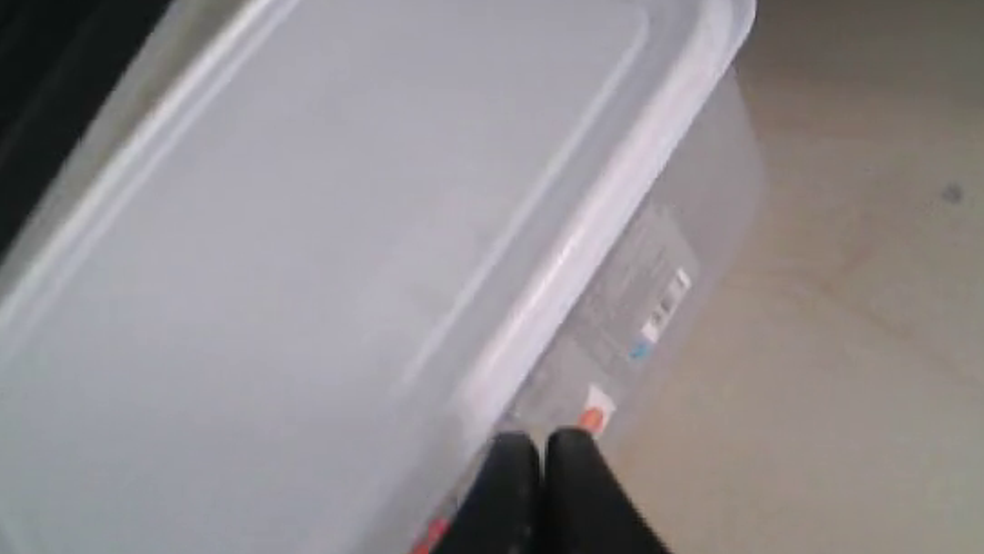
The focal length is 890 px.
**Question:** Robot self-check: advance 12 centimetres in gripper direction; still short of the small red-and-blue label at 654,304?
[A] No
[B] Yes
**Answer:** [A] No

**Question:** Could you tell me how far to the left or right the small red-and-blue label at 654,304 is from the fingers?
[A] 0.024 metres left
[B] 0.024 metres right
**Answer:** [B] 0.024 metres right

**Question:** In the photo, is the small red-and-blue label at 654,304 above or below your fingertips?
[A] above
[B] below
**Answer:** [A] above

